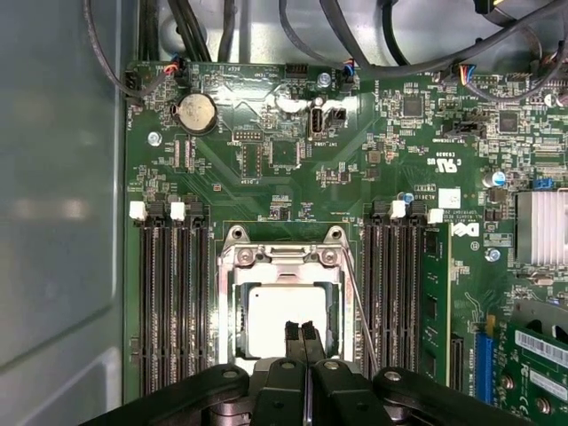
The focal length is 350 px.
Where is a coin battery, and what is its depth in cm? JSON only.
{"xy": [195, 113], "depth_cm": 19.2}
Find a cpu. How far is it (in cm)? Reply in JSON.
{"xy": [280, 307], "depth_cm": 19.3}
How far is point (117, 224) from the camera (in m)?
0.191
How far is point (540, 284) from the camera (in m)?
0.208
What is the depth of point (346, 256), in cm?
19.6
